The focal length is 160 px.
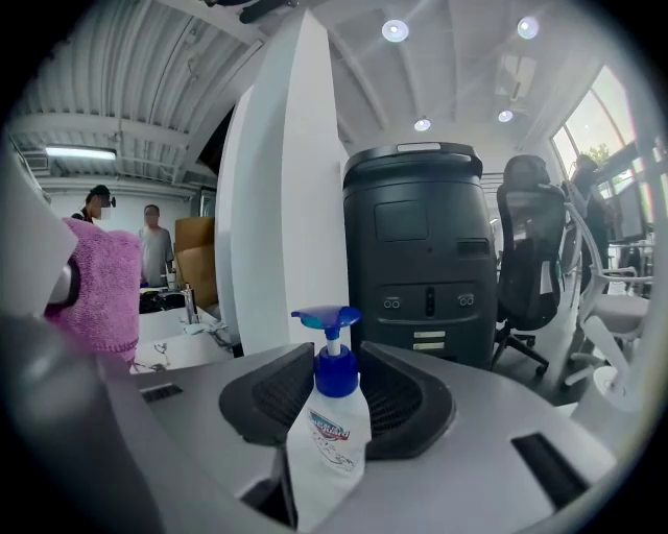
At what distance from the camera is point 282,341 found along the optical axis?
27.6cm

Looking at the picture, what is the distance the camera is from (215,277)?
1.081 m

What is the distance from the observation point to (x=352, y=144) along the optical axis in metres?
4.241

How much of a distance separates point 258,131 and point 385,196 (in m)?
0.399

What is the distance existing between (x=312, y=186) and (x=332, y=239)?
0.138 m

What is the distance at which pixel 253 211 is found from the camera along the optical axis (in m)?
0.301

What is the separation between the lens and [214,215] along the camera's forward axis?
5.144ft

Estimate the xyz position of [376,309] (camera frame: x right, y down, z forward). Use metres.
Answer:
(0.132, 0.136, 0.481)

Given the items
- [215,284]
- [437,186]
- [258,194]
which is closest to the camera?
[258,194]

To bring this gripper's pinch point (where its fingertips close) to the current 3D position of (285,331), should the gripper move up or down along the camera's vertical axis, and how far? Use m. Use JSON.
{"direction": "down", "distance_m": 0.065}

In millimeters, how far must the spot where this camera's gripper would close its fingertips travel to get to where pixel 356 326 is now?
441

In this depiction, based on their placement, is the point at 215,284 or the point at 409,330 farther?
the point at 215,284

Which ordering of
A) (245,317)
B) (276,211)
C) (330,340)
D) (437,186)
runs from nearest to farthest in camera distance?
(330,340) → (276,211) → (245,317) → (437,186)

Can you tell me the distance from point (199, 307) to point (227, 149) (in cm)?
125.0

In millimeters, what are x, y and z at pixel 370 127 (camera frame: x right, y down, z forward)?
(1107, -4337, 3936)

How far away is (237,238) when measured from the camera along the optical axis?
0.342 m

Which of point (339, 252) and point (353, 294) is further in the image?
point (353, 294)

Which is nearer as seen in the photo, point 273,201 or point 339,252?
point 273,201

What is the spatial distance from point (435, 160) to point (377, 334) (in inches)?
22.77

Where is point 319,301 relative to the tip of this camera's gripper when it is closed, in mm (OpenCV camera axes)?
(-25, 26, 237)

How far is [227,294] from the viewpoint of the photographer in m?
0.973

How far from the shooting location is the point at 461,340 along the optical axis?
39.4 centimetres

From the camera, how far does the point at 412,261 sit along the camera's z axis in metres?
0.437

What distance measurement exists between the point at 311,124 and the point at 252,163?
0.184 meters

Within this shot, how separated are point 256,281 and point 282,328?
4.37 inches

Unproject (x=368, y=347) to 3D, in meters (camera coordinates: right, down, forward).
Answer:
(0.023, 0.054, 0.097)

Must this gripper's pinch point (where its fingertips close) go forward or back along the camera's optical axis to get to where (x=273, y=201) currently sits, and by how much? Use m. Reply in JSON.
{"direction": "forward", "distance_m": 0.159}
